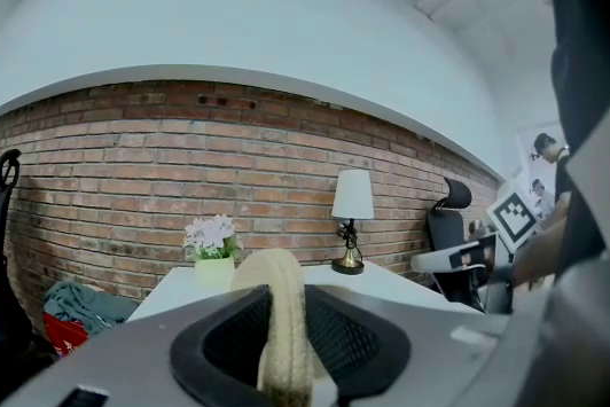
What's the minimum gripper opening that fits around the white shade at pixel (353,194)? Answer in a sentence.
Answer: The breadth of the white shade at pixel (353,194) is about 0.137 m.
